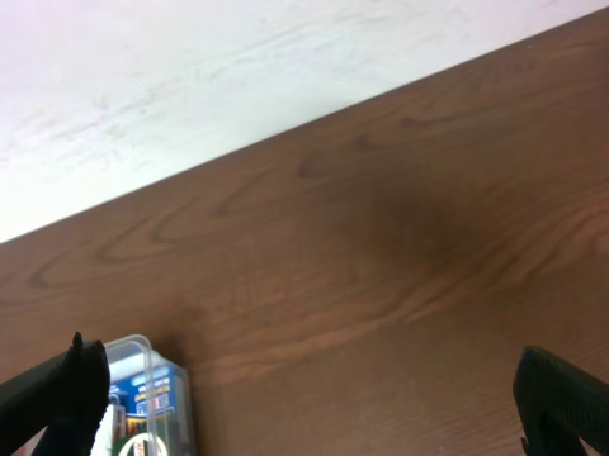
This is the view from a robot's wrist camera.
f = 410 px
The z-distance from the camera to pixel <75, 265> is 62.7 centimetres.
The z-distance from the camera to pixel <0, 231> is 67.3 centimetres.
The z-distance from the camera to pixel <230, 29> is 50.2 centimetres.
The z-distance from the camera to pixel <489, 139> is 54.6 centimetres.
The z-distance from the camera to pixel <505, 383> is 40.1 centimetres.
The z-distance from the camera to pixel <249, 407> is 45.6 centimetres.
